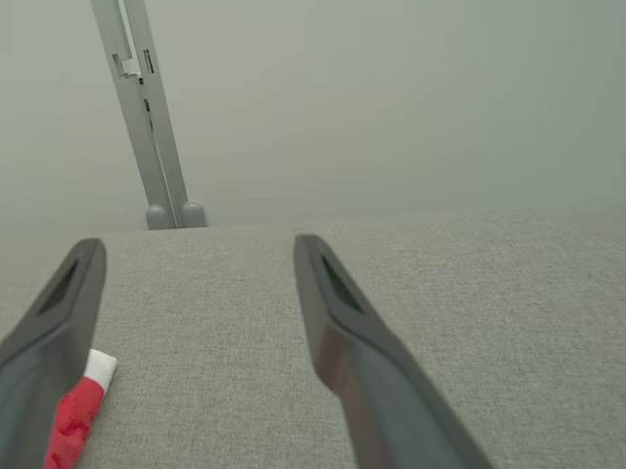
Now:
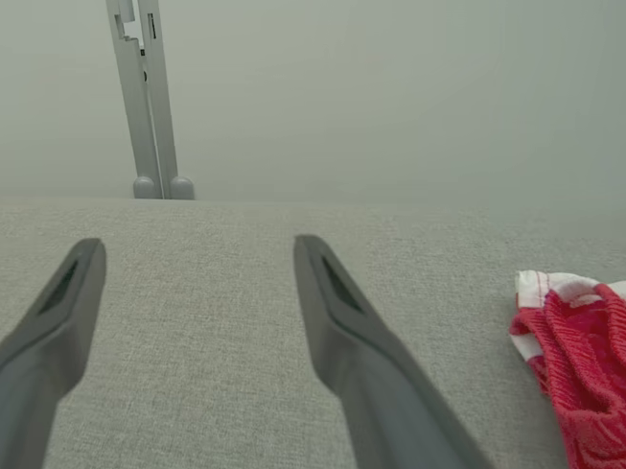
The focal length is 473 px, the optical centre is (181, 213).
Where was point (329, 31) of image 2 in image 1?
[320, 47]
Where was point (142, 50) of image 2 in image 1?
[140, 79]
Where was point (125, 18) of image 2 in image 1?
[122, 57]
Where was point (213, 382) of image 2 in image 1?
[225, 410]
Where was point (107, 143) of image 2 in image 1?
[117, 175]
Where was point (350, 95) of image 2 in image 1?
[348, 106]
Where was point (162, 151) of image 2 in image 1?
[170, 177]
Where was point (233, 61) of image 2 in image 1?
[230, 86]
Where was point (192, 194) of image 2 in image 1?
[204, 220]
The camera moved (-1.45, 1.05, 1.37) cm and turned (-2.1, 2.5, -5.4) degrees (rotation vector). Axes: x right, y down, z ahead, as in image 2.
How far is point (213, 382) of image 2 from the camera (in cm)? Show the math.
Match in image 1: (225, 410)
Lens distortion: small
Without the rotation = (225, 410) rotated by (2.1, -2.5, 5.4) degrees = (186, 392)
Disparity in x = 186 - 213 = -27 px
Pixels from centre = 186 - 181 = 5 px
Depth = (focal length * move right - pixels from centre * move ahead) / disparity = (473 * (-1.45) - 5 * 1.37) / (-27) = (-685.85 - 6.85) / (-27) = -692.7 / (-27) = 25.7 cm
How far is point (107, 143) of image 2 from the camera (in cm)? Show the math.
Match in image 1: (117, 175)
Lens distortion: small
Without the rotation = (117, 175) rotated by (2.1, -2.5, 5.4) degrees = (100, 150)
Disparity in x = 100 - 107 = -7 px, too small to triangulate
Depth by eye: about 80.9 cm
